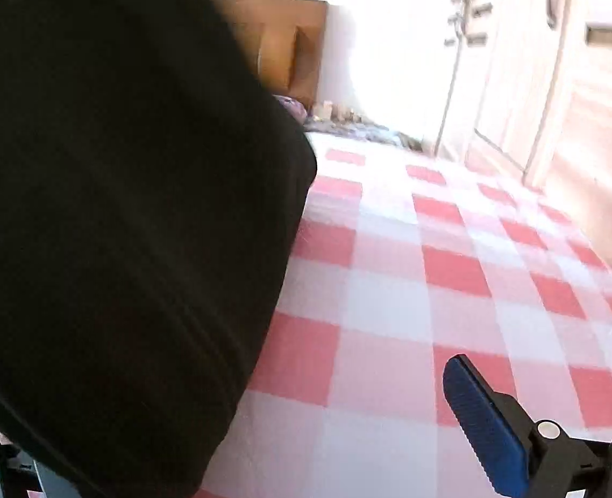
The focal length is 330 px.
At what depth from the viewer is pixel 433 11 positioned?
1327mm

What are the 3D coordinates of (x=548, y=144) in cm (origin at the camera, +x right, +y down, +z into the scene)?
(48.3, -21.7, 51.1)

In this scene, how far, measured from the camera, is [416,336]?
198mm

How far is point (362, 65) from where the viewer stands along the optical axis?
5.227 feet

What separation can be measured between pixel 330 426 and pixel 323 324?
68mm

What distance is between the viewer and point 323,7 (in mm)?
1392

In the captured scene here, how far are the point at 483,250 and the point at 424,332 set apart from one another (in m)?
0.15

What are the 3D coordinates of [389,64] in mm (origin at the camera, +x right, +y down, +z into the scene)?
(447, -1001, 1561)

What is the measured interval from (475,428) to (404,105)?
1.87m

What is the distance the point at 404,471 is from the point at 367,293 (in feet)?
0.41

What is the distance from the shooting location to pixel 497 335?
0.20 m

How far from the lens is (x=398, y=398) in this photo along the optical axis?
16.1 cm

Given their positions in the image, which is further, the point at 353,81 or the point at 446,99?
the point at 353,81

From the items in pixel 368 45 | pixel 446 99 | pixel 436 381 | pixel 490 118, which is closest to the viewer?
pixel 436 381

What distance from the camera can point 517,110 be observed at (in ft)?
2.12

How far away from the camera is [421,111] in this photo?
1.67m

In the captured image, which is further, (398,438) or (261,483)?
(398,438)

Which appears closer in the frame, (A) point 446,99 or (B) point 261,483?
(B) point 261,483

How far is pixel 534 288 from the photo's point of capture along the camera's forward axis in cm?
25.3

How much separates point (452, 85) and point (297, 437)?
1461mm

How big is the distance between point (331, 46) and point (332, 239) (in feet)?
5.54

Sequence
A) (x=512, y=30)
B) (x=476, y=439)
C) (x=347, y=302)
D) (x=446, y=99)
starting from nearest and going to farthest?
(x=476, y=439), (x=347, y=302), (x=512, y=30), (x=446, y=99)

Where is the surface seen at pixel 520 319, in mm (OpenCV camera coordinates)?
(169, 53, 218)
